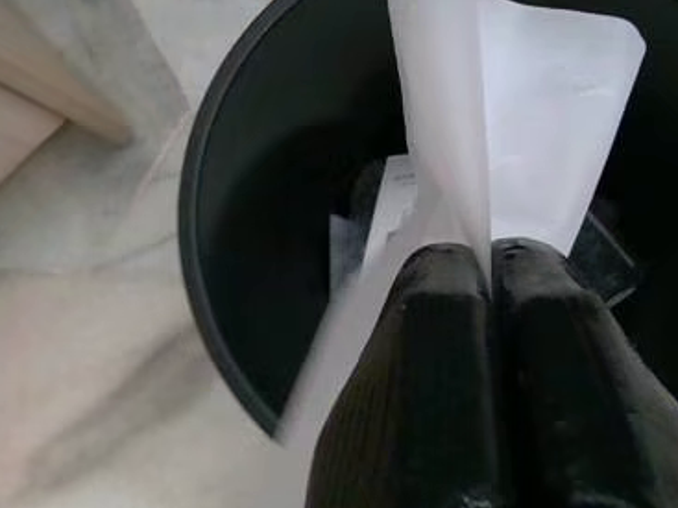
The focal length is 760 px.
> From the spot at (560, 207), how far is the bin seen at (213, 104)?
Roughly 234 millimetres.
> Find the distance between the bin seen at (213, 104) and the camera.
Roughly 336 millimetres.
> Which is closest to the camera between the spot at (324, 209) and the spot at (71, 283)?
The spot at (324, 209).
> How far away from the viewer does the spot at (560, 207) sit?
Roughly 129 millimetres.
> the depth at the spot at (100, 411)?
Roughly 640 millimetres.
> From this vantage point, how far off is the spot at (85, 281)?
Roughly 655 millimetres.
